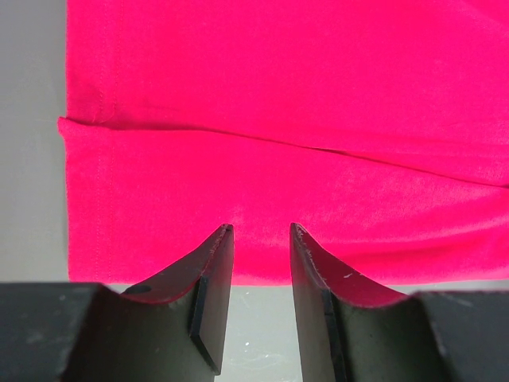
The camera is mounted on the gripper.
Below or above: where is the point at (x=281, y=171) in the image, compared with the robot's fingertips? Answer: Above
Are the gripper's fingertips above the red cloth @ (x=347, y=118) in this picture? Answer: No
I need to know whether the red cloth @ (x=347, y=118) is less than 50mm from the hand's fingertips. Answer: No
